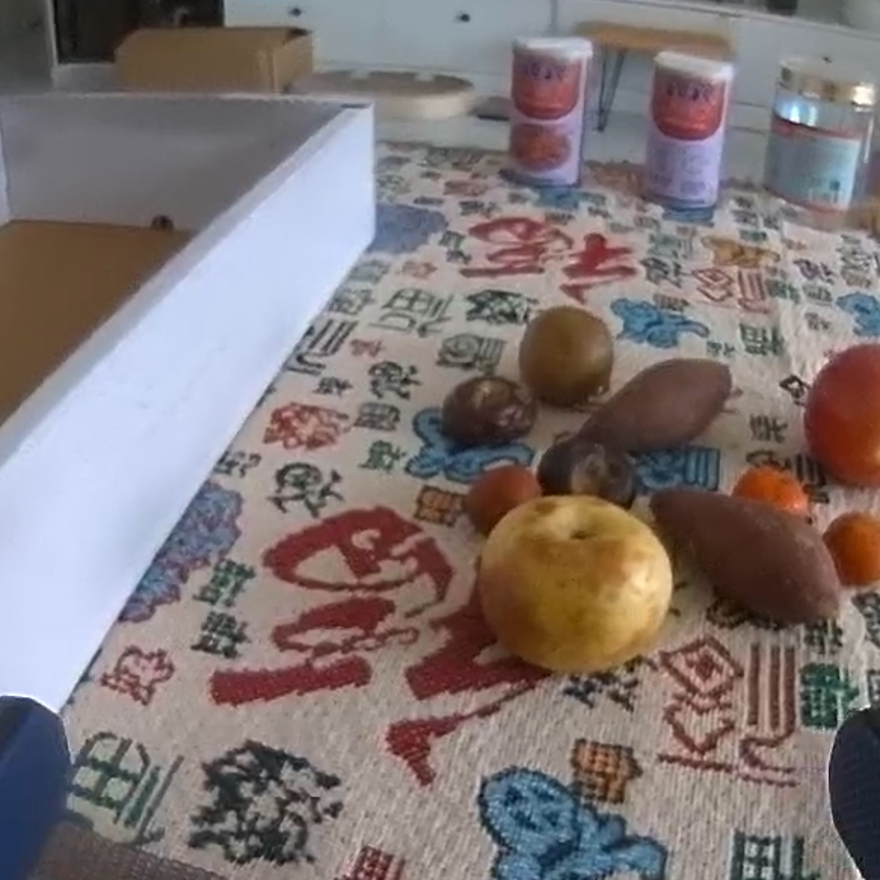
Is it the box at pixel (248, 53) or the patterned cloth at pixel (408, 838) that's closer to the camera? Answer: The patterned cloth
How wide is the yellow apple, so I know how far to open the claw? Answer: Approximately 66 millimetres
Say how far the box at pixel (248, 53) is from the yellow apple at pixel (575, 578). Answer: Approximately 2917 millimetres
